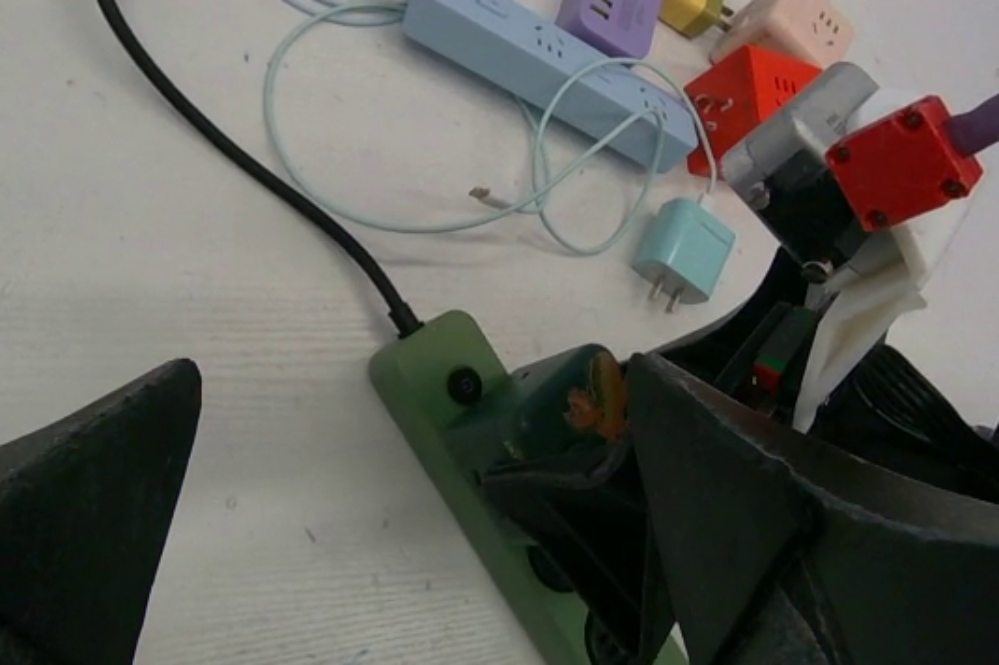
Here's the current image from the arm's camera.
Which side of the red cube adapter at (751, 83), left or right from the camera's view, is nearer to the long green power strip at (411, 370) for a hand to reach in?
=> left
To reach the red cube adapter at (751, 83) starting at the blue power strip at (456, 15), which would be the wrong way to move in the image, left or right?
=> left
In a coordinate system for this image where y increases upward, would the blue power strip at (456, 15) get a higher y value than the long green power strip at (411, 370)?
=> yes
